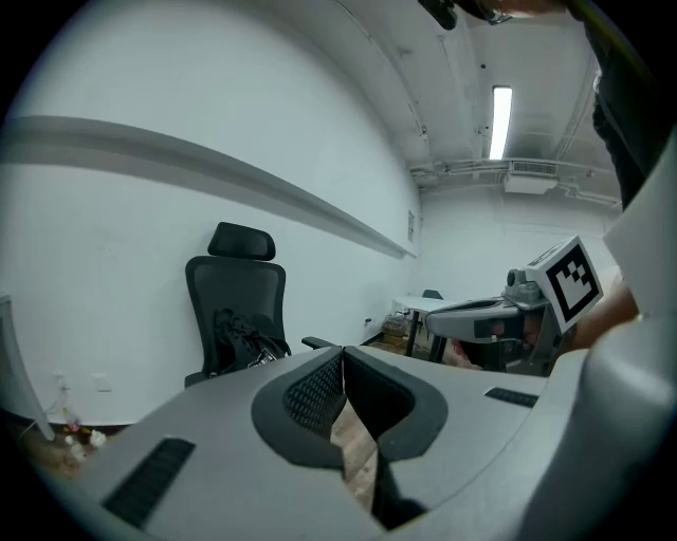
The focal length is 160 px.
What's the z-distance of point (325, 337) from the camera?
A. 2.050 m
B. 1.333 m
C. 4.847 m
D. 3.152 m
B.

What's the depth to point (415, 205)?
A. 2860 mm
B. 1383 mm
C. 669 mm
A.

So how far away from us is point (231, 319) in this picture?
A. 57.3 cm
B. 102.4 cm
A.

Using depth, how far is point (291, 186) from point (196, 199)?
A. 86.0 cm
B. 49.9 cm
B.

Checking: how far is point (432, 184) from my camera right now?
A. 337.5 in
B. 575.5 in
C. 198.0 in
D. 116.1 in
D.

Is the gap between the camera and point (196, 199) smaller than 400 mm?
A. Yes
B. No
B.

